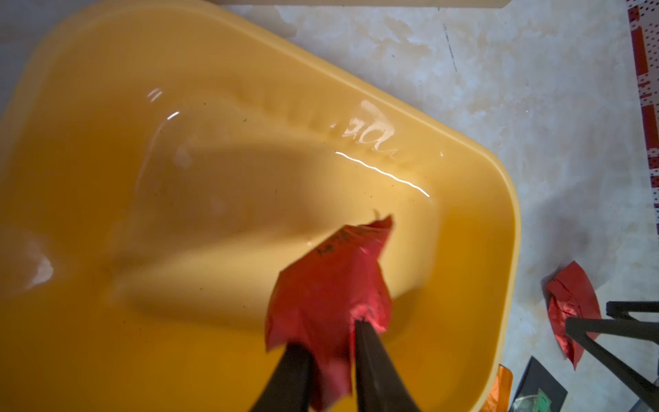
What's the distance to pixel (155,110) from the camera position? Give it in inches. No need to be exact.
It's 5 in away.
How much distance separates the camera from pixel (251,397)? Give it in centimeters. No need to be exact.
Close to 12 cm.
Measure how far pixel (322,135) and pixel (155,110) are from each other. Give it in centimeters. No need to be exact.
Estimated: 10 cm.
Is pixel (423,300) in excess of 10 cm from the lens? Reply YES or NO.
YES
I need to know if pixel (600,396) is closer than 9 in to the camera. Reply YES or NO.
NO
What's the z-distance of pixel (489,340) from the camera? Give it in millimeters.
It's 149 mm away.
